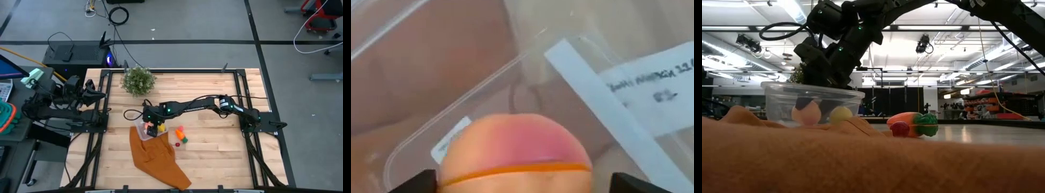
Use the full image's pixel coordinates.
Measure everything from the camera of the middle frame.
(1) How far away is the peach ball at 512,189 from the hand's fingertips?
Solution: 1.1 centimetres.
